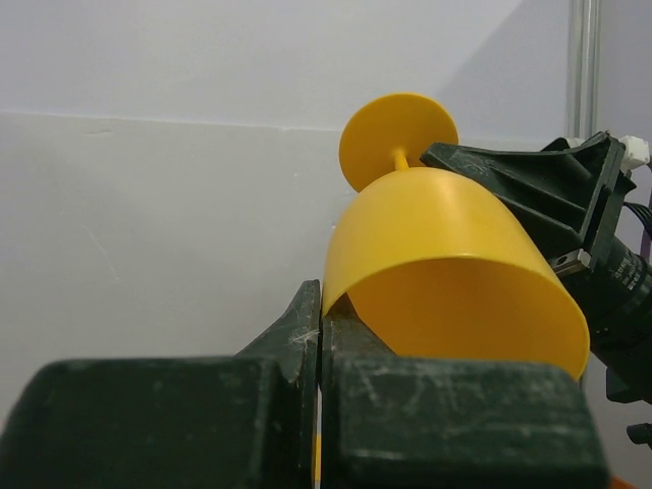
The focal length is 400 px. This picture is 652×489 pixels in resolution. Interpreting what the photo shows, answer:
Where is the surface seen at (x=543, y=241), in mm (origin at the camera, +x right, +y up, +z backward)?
(106, 2, -193)

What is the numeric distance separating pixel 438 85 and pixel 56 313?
545 millimetres

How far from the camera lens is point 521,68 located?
0.615 meters

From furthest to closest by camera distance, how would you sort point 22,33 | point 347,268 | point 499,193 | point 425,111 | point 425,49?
point 425,49
point 22,33
point 425,111
point 499,193
point 347,268

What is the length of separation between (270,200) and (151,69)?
0.613 ft

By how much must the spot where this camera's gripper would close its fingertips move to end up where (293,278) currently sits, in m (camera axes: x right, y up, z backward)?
(-0.038, -0.023, -0.348)

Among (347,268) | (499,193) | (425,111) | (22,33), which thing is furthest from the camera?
(22,33)

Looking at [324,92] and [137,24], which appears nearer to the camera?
[137,24]

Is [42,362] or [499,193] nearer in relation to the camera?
[499,193]

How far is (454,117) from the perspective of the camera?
57.3cm

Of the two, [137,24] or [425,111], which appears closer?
[425,111]

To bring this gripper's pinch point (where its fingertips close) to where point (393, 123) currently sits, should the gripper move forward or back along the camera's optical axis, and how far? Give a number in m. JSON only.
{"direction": "forward", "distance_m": 0.091}

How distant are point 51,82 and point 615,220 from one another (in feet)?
1.569

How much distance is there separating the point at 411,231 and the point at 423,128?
0.478 ft

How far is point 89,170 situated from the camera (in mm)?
401

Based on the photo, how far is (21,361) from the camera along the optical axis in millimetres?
389

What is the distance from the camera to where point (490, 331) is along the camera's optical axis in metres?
0.151

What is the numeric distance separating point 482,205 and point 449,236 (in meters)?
0.028

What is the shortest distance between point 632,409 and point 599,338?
21.56 inches

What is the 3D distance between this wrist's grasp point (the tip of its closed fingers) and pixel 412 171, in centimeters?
5.8

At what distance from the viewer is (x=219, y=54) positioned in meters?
0.443

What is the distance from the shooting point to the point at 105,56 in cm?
40.0

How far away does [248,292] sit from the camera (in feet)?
1.562

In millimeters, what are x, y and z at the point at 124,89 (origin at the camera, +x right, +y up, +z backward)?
(-209, 163, -409)

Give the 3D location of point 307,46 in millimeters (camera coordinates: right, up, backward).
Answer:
(-23, 243, -481)

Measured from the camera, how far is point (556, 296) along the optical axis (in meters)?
0.122

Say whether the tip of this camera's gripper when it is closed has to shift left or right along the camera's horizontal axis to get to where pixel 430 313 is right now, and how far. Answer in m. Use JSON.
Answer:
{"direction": "right", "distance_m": 0.046}
